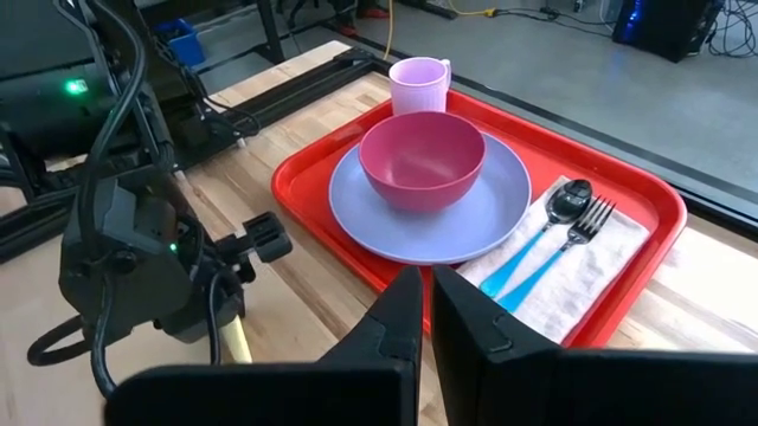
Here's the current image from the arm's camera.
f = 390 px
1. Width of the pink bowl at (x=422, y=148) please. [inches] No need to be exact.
6
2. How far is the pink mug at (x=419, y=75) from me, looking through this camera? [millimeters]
584
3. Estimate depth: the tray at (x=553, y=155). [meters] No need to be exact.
0.55
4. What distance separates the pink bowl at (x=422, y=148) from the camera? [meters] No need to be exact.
0.51
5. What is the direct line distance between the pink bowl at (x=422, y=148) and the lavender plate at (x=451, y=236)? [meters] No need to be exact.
0.13
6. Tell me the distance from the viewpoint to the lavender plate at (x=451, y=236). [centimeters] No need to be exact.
46
